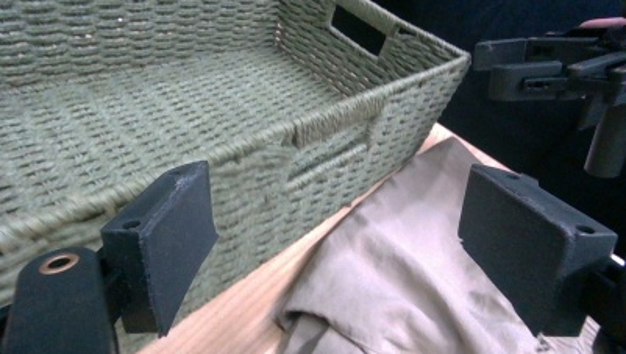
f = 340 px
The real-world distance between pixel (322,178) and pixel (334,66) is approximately 23.7 centimeters.
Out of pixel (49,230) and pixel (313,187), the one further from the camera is pixel (313,187).
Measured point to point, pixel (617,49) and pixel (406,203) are 18.4 centimeters apart.
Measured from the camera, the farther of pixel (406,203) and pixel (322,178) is pixel (406,203).
